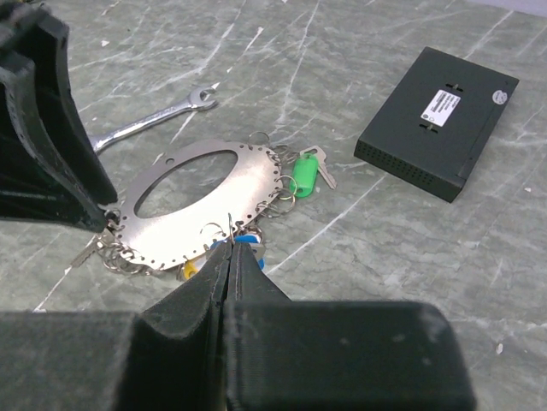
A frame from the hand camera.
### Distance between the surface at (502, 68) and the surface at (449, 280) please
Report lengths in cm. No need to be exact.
27 centimeters

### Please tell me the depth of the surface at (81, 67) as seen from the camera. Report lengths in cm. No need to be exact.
45 centimeters

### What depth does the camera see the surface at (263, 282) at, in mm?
98 millimeters

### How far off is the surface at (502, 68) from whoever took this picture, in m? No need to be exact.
0.43 meters

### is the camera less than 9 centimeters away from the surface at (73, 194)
no

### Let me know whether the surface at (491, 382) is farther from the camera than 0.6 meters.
no

